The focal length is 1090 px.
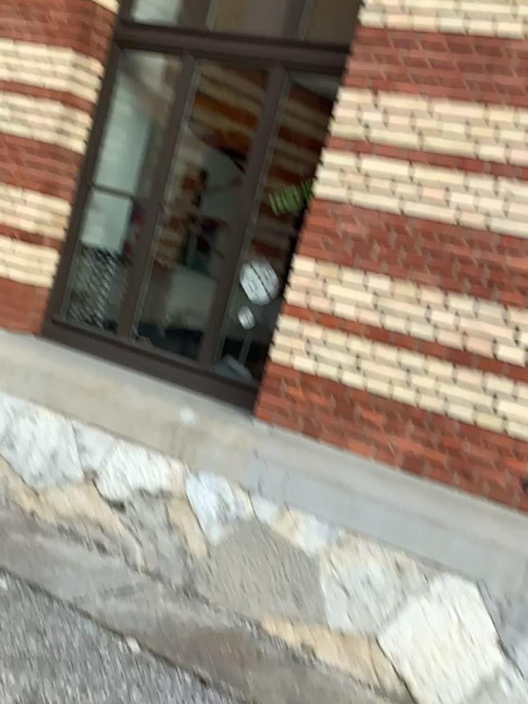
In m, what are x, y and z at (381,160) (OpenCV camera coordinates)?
(0.52, -0.84, 4.85)

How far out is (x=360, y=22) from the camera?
16.4ft

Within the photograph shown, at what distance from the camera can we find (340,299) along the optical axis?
488 centimetres

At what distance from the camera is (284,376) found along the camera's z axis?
4.99m

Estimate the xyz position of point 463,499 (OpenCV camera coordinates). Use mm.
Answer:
(815, 603, 4468)

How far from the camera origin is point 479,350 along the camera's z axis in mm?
4504

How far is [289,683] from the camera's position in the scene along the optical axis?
447cm

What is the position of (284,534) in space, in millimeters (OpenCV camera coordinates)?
(89, 803, 4756)

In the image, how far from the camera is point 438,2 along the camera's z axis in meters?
4.76

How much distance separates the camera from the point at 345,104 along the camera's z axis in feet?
16.4

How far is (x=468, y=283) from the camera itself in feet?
14.9

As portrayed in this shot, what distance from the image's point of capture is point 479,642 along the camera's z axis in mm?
4273
